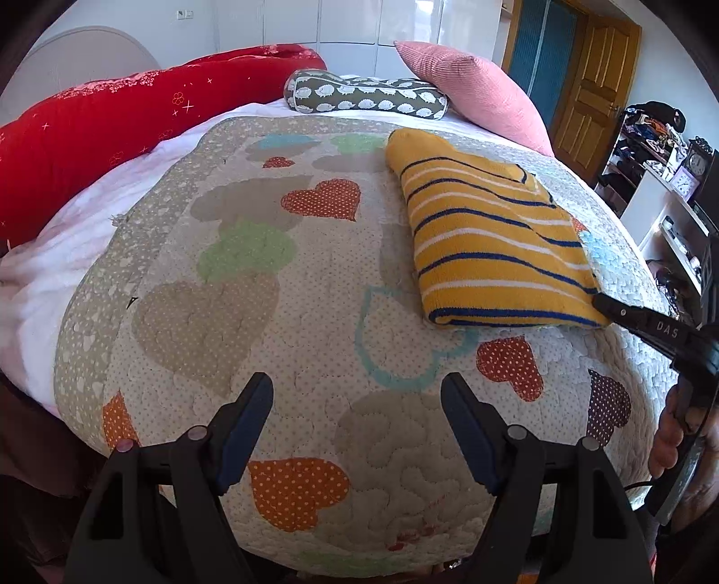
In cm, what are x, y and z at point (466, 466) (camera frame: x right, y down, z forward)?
(6.7, 10.1, 13.8)

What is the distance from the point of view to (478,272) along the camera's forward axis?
173 mm

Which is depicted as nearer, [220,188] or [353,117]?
[220,188]

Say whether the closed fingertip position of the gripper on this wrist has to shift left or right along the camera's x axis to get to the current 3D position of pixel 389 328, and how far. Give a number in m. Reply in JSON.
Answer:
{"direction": "right", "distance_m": 0.023}

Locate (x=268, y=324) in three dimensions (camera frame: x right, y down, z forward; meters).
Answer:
(-0.062, 0.016, 0.186)

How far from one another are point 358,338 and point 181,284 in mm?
158

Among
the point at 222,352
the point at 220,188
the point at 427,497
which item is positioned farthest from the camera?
the point at 220,188

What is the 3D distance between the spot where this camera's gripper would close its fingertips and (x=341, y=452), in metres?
0.05

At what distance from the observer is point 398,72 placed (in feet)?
4.93

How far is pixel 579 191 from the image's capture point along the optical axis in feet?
1.39

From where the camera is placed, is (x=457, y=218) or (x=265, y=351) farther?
(x=457, y=218)

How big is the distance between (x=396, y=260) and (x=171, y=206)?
0.28 metres

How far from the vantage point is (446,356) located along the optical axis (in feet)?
0.59

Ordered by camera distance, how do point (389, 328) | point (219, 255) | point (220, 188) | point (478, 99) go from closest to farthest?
point (389, 328) → point (219, 255) → point (220, 188) → point (478, 99)

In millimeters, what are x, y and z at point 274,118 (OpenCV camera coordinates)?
(-170, -380, 461)

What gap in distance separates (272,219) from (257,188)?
2.98 inches

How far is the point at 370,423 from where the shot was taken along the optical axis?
0.494 ft

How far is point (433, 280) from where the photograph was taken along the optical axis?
18.4cm

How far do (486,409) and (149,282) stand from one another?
266mm

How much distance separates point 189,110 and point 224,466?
2.301ft

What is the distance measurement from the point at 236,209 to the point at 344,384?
232 mm

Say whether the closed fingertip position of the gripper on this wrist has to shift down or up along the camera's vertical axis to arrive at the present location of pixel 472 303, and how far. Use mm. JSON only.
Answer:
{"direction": "up", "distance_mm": 33}

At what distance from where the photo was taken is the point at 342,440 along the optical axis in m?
0.14

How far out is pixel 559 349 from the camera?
0.19m

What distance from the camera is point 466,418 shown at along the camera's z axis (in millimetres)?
85

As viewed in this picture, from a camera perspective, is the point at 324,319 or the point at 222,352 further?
the point at 324,319

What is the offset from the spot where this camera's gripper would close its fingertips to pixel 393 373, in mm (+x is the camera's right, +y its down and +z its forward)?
(23, 11, 39)
